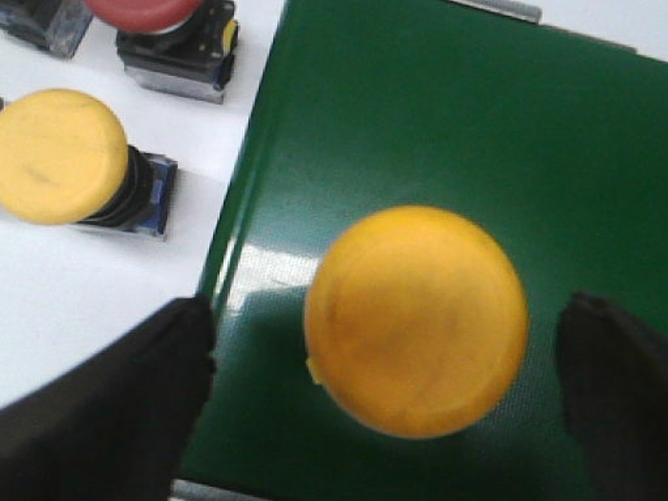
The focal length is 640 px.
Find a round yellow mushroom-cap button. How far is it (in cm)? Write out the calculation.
Position in the image: (54, 151)
Endpoints: (54, 89), (54, 223)
Apparent size = 223 − 89 = 134 px
Actual size ≈ 3.7 cm
Distance = focal length × actual size / apparent size = 640 × 3.7 / 134 = 17.7 cm
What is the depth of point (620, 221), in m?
0.192
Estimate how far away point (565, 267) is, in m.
0.188
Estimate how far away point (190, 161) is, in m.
0.252
